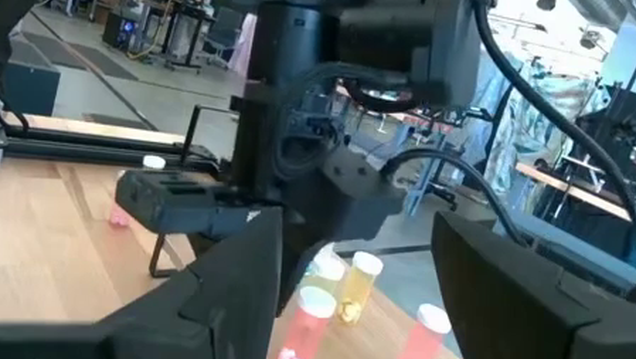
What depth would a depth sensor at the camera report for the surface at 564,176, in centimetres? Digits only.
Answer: 291.5
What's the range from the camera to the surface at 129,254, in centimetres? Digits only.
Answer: 47.4
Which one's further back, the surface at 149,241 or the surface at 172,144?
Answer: surface at 172,144
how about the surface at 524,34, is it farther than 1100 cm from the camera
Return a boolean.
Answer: False
